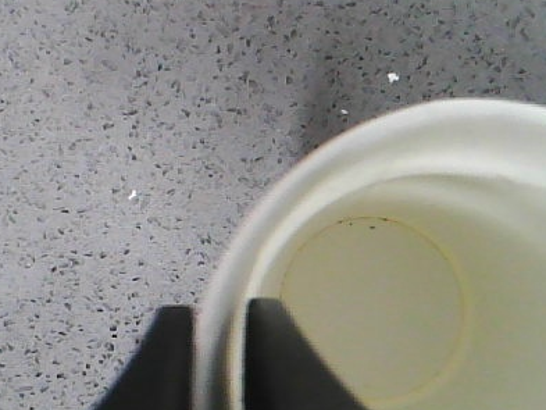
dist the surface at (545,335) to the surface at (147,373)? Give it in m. 0.096
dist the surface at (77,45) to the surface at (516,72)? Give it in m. 0.154
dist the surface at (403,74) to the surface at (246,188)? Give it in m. 0.068
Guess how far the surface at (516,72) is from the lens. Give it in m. 0.245
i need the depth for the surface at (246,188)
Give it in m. 0.240
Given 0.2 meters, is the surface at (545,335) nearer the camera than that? yep
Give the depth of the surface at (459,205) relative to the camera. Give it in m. 0.158
